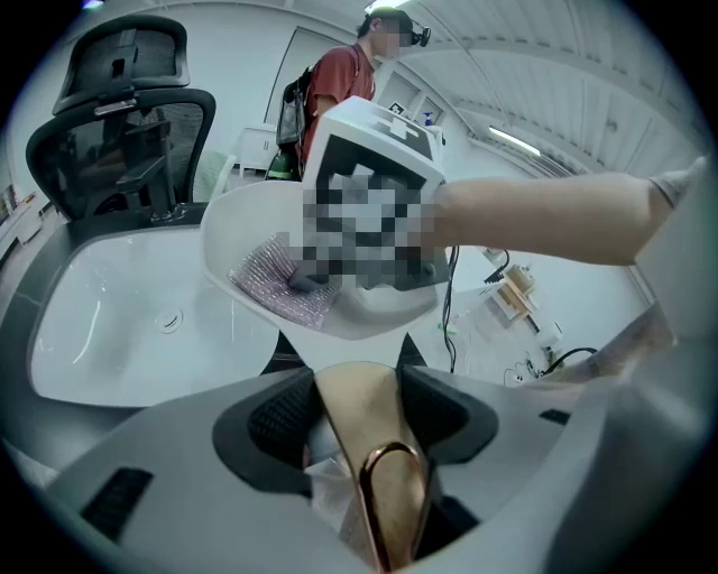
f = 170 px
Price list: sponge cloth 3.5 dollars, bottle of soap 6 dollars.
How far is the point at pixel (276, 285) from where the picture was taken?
Around 19.7 cm
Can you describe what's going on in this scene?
A wide fisheye view shows a bright, white-walled room with a white basin and a black mesh office chair on the left. An arm reaches in from the right near a box-shaped device with a black and white marker pattern, while a gripper's jaws fill the bottom of the view. In the background, someone in a dark red shirt wears a headset and carries a backpack.
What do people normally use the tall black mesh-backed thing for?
Sitting on, such as at a desk.
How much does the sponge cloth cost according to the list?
3.5 dollars
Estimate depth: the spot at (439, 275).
Around 16.6 cm
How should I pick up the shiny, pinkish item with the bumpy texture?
Grip it gently but firmly by an edge so it doesn't slip.
